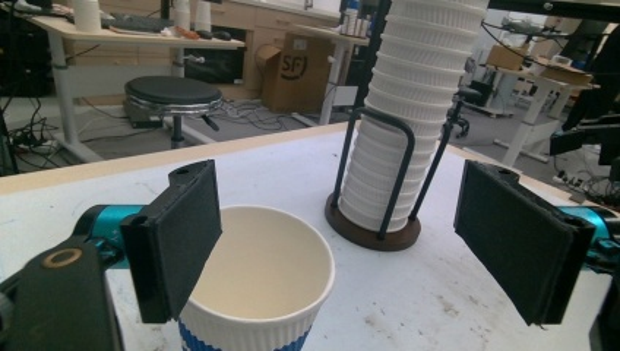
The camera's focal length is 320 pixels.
Does the cup @ (256, 293) appear closer to the camera than the point at (494, 325) in this picture? Answer: yes
The point at (315, 51) vs the point at (515, 231), which is nearer the lens? Answer: point at (515, 231)
Would the point at (353, 63) be farther from the viewpoint than the point at (269, 195)? Answer: yes
What depth would a depth sensor at the camera report for the point at (275, 182) in inches? Answer: 15.8
How long would a straight line from the point at (315, 51) to the cup @ (256, 293) be in inches? Answer: 104.5
